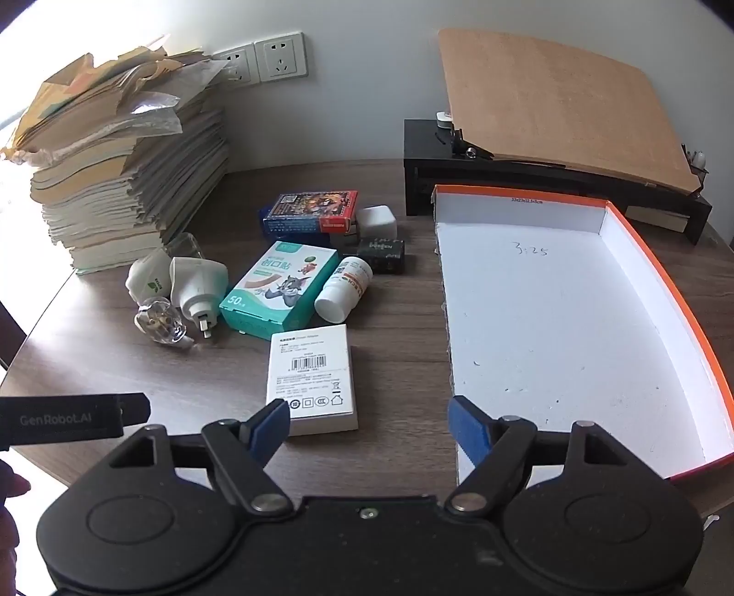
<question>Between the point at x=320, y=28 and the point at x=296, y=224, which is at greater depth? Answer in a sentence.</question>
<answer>When the point at x=320, y=28 and the point at x=296, y=224 are compared by camera distance, the farther is the point at x=320, y=28.</answer>
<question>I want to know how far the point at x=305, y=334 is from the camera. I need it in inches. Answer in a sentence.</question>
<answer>The camera is separated from the point at x=305, y=334 by 9.9 inches.</answer>
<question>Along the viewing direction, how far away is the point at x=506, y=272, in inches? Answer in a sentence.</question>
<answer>The point at x=506, y=272 appears at a camera distance of 12.5 inches.</answer>
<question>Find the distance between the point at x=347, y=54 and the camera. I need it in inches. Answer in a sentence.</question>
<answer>Seen from the camera, the point at x=347, y=54 lies at a depth of 16.6 inches.</answer>
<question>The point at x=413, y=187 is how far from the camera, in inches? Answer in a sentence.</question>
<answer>The depth of the point at x=413, y=187 is 14.7 inches.</answer>
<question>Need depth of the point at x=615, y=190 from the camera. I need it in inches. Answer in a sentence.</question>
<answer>The point at x=615, y=190 has a depth from the camera of 13.1 inches.</answer>
